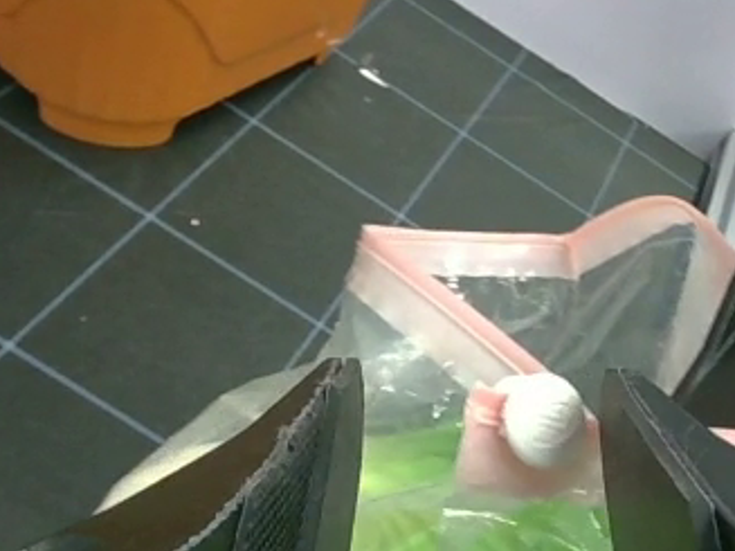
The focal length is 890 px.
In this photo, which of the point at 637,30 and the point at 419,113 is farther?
the point at 637,30

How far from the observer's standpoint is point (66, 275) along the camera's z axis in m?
0.459

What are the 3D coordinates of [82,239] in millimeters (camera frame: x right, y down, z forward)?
(-144, -18, 475)

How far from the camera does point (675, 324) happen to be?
212mm

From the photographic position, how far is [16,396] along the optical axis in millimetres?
416

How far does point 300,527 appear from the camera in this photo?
102 millimetres

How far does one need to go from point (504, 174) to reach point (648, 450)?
1.734 feet

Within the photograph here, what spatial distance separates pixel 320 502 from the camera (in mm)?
113

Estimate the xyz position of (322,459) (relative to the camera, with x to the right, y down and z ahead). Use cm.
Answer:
(-0.6, 2.4, 11.6)

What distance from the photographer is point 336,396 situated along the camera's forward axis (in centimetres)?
13.1

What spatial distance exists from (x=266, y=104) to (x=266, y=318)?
0.163 meters

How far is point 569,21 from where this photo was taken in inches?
28.42

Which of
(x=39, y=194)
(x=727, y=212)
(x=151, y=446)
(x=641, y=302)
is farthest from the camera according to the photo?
(x=727, y=212)

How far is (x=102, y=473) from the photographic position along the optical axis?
1.334 ft

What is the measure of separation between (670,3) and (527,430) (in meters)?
0.621

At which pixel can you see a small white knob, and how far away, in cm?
[542, 414], 14.4 cm

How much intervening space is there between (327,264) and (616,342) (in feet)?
1.020

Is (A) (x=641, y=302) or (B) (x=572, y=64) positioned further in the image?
(B) (x=572, y=64)
